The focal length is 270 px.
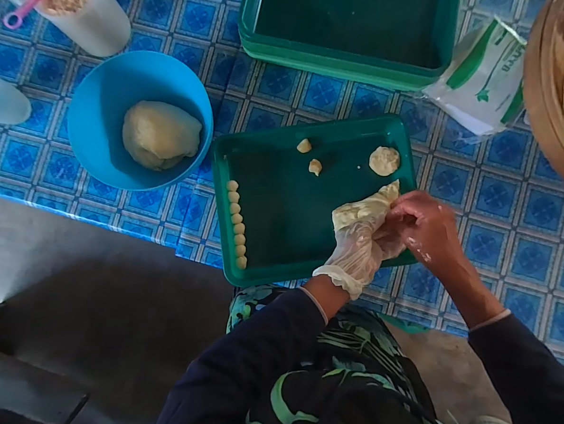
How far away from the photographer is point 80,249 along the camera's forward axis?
1.22 meters

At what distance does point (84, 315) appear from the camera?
1.14m

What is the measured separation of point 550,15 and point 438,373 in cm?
131.5

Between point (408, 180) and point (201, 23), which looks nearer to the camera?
point (408, 180)

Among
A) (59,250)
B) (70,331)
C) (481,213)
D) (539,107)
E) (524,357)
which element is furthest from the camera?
(59,250)

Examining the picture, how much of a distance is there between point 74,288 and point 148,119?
1229mm

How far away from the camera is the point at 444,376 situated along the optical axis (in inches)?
45.65

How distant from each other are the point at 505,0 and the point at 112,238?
4.921 ft

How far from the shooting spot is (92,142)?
0.50 meters

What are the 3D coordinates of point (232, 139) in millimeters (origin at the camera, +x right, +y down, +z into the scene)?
(-92, -135, 496)

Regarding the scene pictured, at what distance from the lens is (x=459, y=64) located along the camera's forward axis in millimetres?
475

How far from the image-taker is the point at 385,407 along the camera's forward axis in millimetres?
201

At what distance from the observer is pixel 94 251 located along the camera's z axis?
1208mm

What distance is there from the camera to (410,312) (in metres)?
0.50

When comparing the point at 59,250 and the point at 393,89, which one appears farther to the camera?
the point at 59,250

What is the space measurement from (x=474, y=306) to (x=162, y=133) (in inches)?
21.86

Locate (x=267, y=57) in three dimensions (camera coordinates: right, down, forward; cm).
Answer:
(-2.5, -27.9, 48.0)

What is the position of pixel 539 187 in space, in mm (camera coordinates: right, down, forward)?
(497, -46, 513)

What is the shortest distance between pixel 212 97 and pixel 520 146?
0.62 m

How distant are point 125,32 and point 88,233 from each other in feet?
3.03

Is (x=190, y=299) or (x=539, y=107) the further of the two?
(x=190, y=299)

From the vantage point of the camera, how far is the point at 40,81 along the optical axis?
1.854ft

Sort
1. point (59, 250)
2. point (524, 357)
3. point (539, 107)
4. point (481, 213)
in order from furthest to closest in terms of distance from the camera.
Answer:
point (59, 250)
point (481, 213)
point (539, 107)
point (524, 357)
